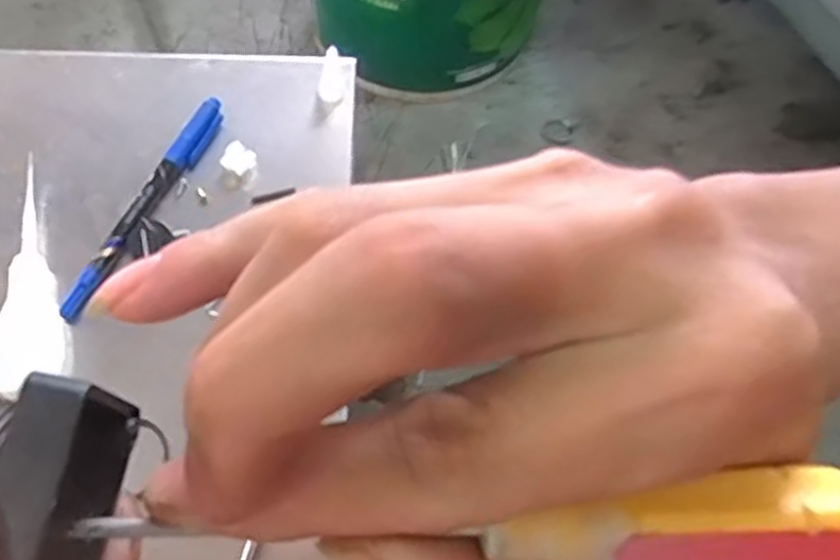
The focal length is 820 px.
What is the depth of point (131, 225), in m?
0.41
